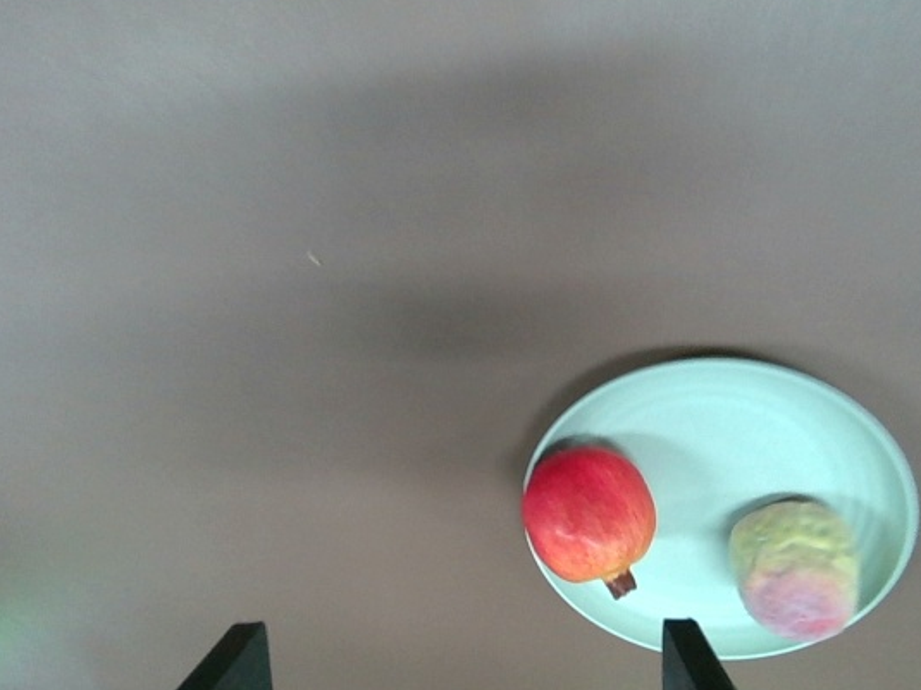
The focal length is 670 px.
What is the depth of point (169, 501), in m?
0.517
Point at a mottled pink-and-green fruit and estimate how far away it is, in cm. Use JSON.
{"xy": [794, 568], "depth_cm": 35.4}
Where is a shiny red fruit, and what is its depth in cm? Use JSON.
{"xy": [589, 511], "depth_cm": 36.6}
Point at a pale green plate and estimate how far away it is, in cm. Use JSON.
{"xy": [730, 424], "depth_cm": 37.8}
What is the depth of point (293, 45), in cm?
33.5
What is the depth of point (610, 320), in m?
0.368
